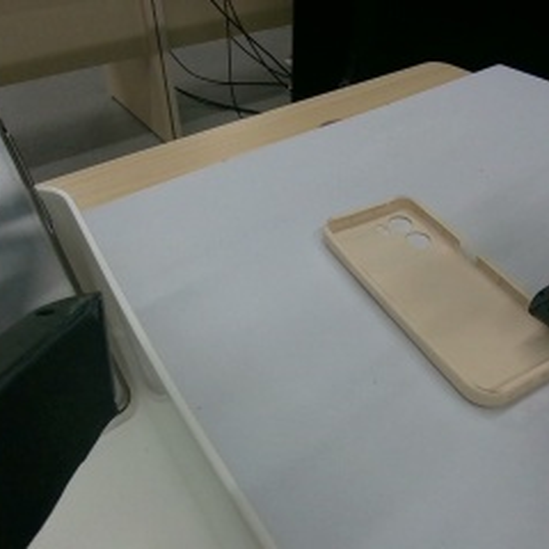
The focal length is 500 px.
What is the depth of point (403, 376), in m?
0.267
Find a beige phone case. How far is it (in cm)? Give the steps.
Position in the image: (451, 300)
Opposite edges: (341, 216), (542, 383)
Apparent size = √((542 − 341)² + (383 − 216)²) = 261 px
Real size ≈ 17.1 cm
Depth = focal length × real size / apparent size = 500 × 17.1 / 261 = 32.8 cm
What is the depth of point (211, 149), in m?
0.491
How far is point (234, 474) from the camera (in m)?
0.224
